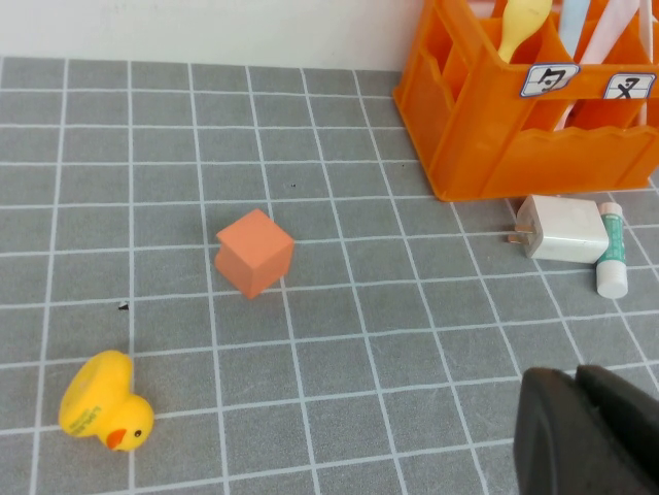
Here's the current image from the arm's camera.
which is nearer, the spot at pixel (520,105) or the spot at pixel (182,416)
[1] the spot at pixel (182,416)
[2] the spot at pixel (520,105)
[1]

Camera-to-spot at pixel (375,289) range?
[1] 433 mm
[2] 91 mm
[3] 42 mm
[4] 198 mm
[1]

So how far away from us is the spot at pixel (534,416) in this picture?
[1] 101 mm
[2] 204 mm
[1]

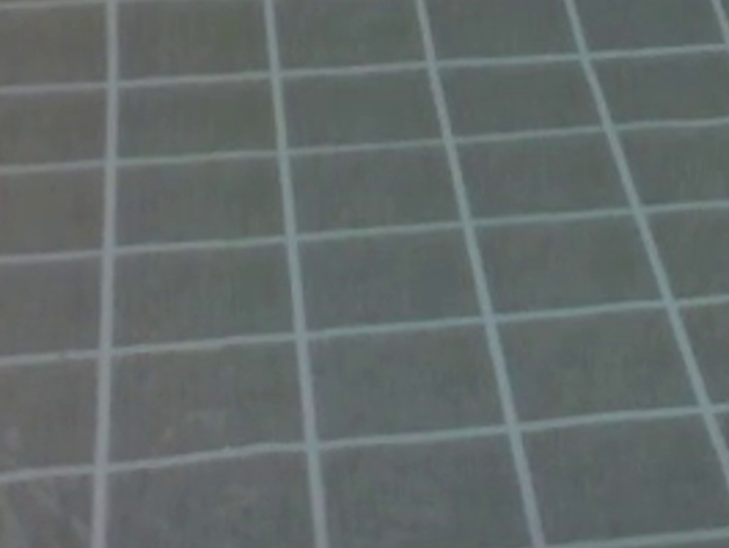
Camera-to-spot at pixel (537,307) range?
[1] 948 mm
[2] 2013 mm
[3] 4277 mm
[4] 446 mm
[4]

So how far away from us is the spot at pixel (425,351) in this picture?
[1] 721 mm
[2] 260 mm
[3] 433 mm
[3]

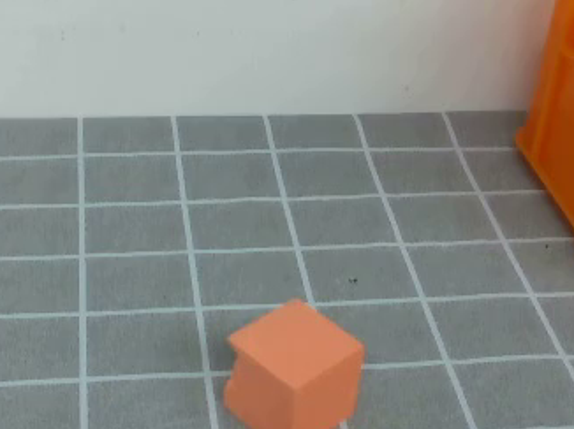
Camera-to-spot at pixel (217,206) range?
[1] 901 mm
[2] 1594 mm
[3] 510 mm
[4] 2820 mm
[3]

So how far away from us is the spot at pixel (233,229) in this picture?
[1] 496 mm
[2] 302 mm
[1]

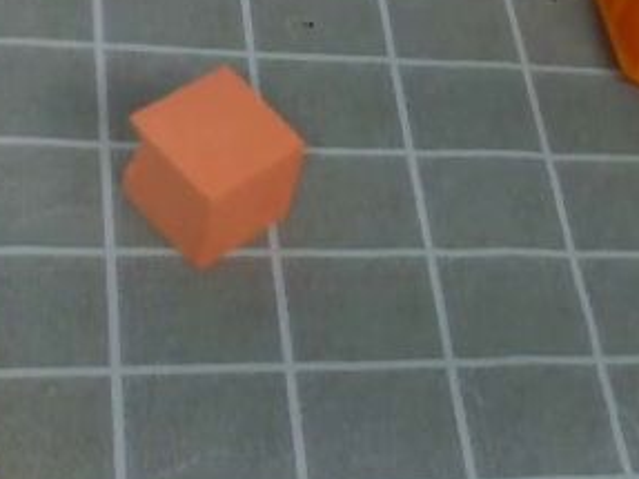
Camera-to-spot at pixel (564,103) range?
[1] 755 mm
[2] 469 mm
[2]

So how far away from us is the spot at pixel (47,16) in this picture?
[1] 768 mm
[2] 446 mm
[2]

